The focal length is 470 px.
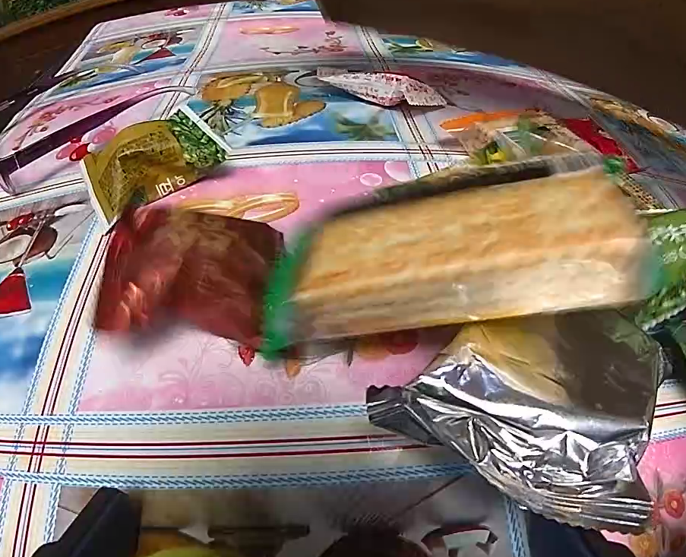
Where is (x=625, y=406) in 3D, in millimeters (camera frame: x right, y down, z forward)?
(72, 30, 100)

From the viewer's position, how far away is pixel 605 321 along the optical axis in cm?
12.4

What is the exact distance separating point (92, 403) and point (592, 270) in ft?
0.473

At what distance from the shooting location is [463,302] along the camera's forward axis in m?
0.108

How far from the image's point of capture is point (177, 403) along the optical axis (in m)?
0.128

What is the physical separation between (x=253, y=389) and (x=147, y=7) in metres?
1.203

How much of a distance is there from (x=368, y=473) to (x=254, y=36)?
0.406 m

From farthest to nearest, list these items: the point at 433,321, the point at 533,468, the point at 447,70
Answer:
the point at 447,70 > the point at 433,321 > the point at 533,468

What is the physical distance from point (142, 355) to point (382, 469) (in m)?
0.084

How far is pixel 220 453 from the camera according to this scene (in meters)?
0.117

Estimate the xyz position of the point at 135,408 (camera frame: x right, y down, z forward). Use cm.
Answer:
(-6.2, 3.7, 12.6)

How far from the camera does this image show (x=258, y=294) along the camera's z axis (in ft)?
0.486

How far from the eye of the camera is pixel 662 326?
12.9 centimetres

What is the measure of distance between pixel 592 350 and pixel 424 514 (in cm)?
6.4

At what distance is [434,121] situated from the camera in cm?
25.9

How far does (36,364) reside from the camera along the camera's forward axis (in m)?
0.136

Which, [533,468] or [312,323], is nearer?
[533,468]

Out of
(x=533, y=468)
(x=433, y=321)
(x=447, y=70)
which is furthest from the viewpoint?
(x=447, y=70)

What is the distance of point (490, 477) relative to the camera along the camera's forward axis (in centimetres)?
9.2

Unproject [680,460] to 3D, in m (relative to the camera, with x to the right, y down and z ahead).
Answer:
(0.111, 0.053, 0.114)

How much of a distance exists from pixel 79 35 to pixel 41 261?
1.153 m

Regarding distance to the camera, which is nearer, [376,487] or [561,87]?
[376,487]
